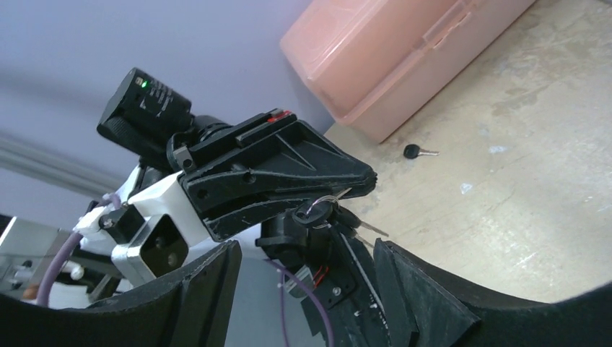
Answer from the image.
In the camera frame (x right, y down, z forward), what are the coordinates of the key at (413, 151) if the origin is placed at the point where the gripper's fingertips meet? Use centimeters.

(17.7, -7.1, 39.1)

